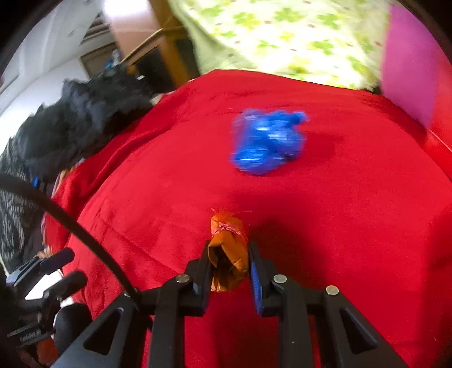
The real-world width of the orange wrapper at x=228, y=245 is close to 0.025 metres.
